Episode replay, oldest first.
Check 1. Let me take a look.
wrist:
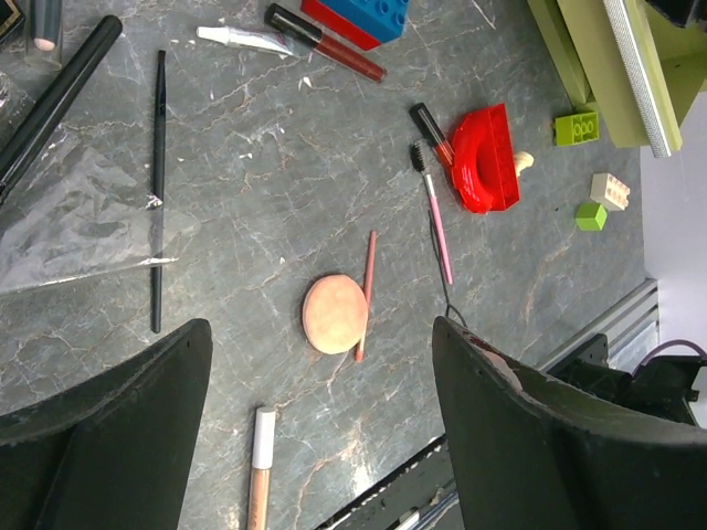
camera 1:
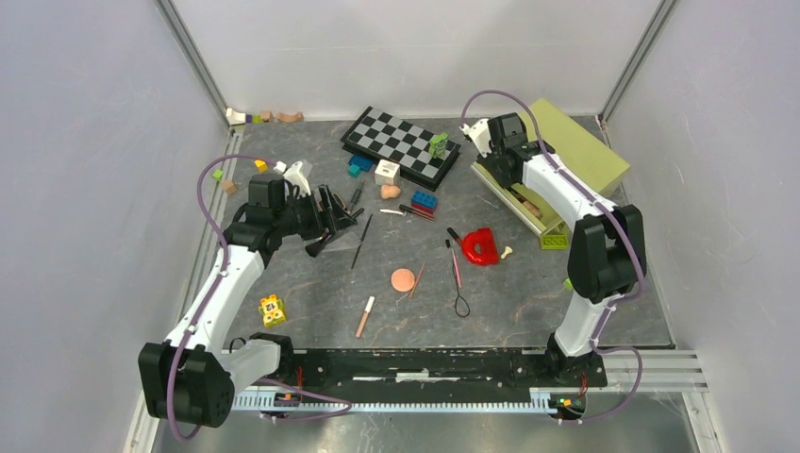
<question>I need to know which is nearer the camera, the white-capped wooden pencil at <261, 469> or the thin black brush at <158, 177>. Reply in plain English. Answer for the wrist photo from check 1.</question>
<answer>Pretty sure it's the thin black brush.</answer>
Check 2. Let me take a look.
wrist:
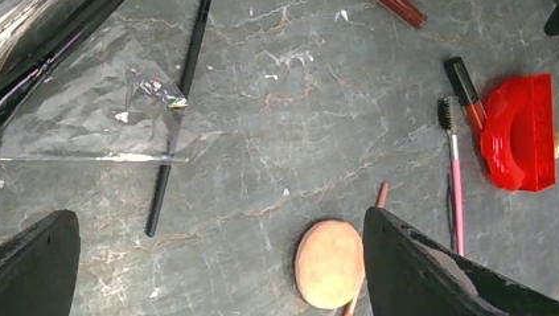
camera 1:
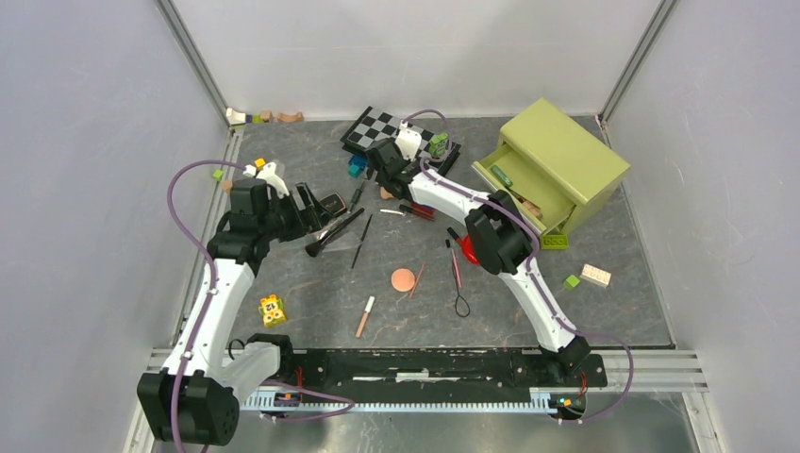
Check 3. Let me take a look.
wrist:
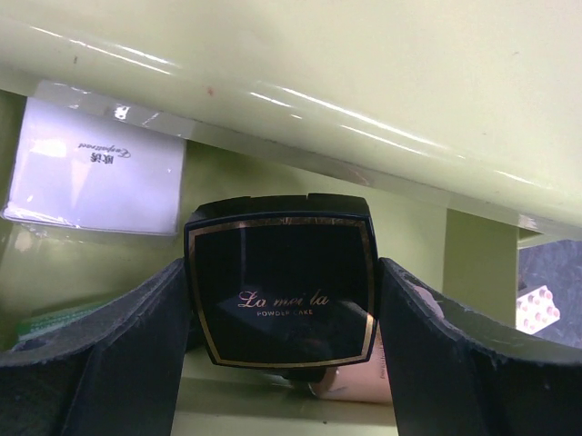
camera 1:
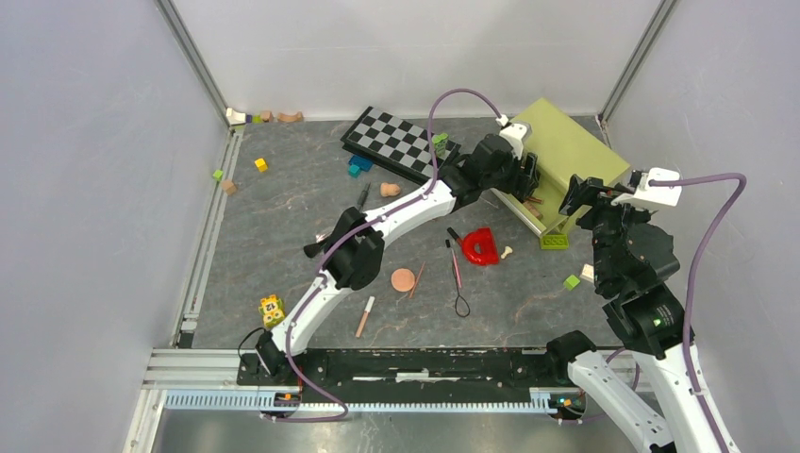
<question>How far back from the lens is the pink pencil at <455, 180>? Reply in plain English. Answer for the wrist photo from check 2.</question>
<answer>Its depth is about 46.5 cm.</answer>
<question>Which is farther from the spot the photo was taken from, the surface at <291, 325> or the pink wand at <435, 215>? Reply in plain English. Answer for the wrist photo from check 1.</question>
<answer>That's the pink wand at <435, 215>.</answer>
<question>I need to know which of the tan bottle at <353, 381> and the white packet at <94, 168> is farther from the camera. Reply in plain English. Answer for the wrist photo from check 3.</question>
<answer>The tan bottle is more distant.</answer>
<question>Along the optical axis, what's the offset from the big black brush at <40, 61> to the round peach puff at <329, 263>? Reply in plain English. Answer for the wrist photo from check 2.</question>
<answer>Estimated 11.4 cm.</answer>
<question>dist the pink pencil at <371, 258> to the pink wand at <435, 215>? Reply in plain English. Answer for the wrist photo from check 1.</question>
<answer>Estimated: 8.4 cm.</answer>
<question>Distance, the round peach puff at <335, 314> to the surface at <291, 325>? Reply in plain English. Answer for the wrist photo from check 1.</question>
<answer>That's roughly 3.4 cm.</answer>
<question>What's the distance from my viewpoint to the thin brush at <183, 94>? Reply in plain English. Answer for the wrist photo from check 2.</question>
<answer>Depth: 32.5 cm.</answer>
